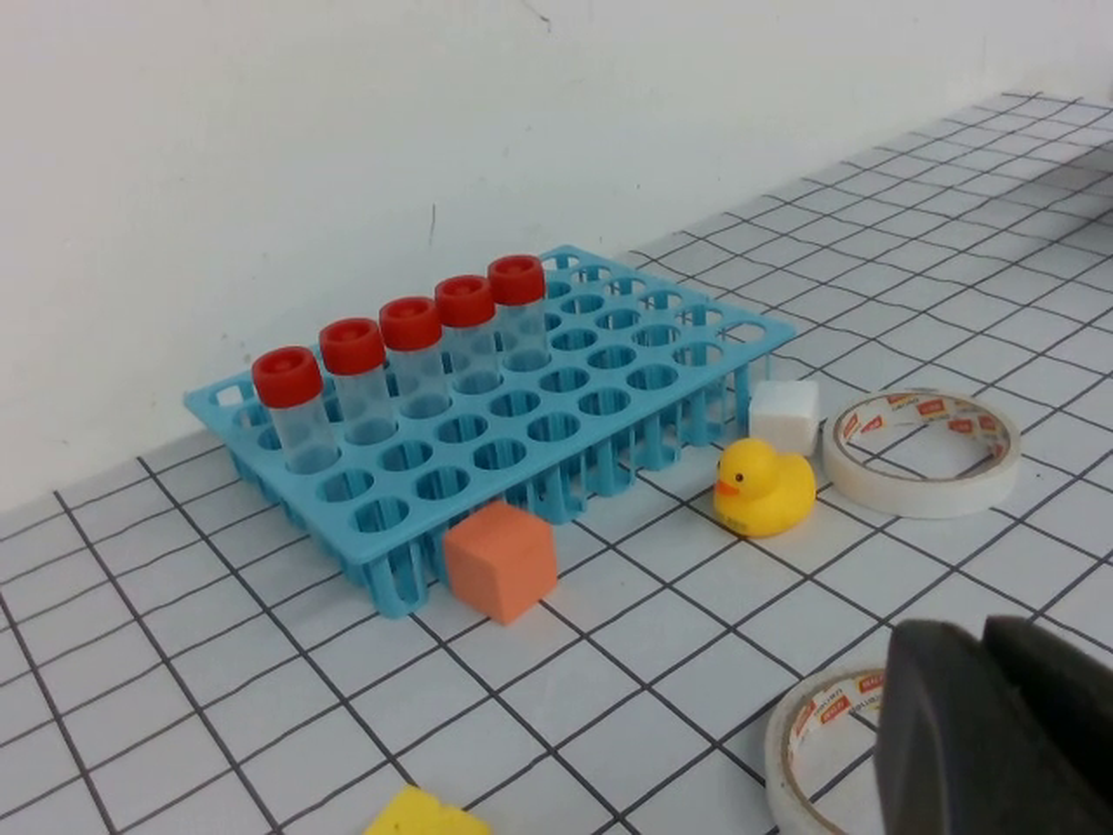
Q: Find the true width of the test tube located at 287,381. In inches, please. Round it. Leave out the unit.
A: 1
